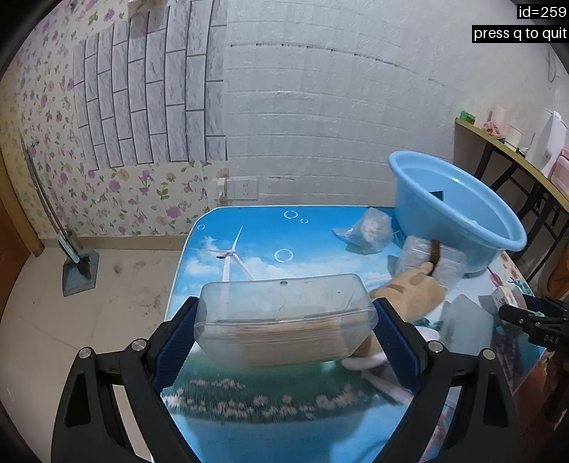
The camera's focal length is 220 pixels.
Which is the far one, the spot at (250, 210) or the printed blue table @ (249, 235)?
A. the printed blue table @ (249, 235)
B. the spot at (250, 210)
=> B.
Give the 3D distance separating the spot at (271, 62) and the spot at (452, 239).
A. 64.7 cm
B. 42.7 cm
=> A.
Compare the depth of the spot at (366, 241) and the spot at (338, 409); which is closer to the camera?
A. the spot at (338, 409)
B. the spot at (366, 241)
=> A.
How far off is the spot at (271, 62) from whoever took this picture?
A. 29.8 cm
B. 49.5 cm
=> B.
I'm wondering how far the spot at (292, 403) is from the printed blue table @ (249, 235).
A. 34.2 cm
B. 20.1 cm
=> B.
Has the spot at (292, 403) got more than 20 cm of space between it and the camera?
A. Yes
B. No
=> B.
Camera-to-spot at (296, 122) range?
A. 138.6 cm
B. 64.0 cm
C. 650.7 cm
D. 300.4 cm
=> B.
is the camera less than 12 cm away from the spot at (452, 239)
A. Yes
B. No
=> B.
